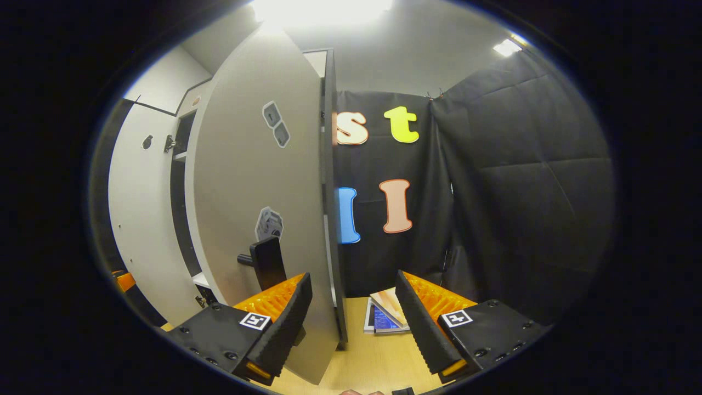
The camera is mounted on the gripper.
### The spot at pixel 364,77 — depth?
92.4 centimeters

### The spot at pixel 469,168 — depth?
68.8 centimeters

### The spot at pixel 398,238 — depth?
86.9 centimeters

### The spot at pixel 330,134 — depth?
30.7 centimeters

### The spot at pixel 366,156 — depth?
87.0 centimeters

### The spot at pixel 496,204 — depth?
53.0 centimeters

